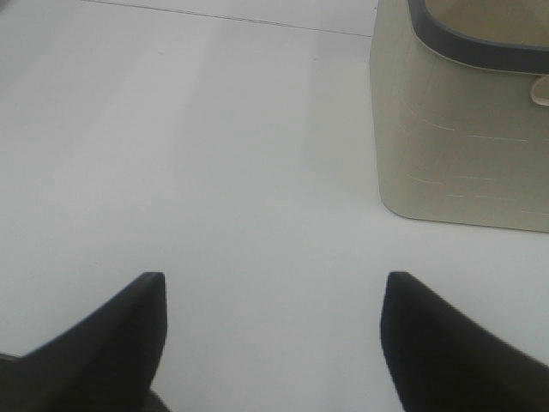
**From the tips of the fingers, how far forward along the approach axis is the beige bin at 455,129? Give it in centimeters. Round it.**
Estimated 25 cm.

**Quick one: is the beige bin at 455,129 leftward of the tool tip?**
Nope.

